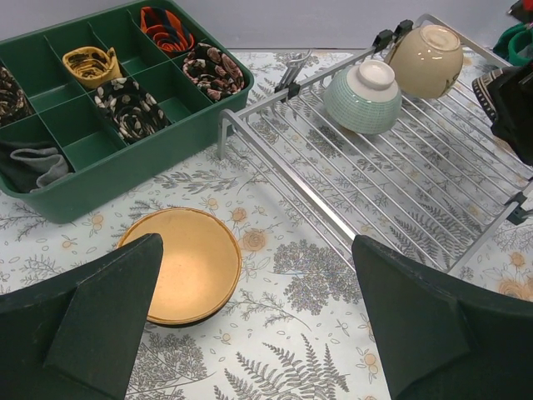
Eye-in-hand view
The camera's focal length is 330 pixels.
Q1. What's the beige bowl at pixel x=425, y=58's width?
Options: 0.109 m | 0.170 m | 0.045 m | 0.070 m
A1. 0.109 m

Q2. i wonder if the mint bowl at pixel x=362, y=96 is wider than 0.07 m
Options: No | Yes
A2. Yes

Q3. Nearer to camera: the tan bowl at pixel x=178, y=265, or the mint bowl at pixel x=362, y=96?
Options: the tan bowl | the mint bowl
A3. the tan bowl

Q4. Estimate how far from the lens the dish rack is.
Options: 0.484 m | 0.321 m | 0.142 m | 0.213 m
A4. 0.484 m

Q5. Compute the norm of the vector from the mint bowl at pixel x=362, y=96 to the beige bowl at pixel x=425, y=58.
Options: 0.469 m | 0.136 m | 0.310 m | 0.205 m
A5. 0.136 m

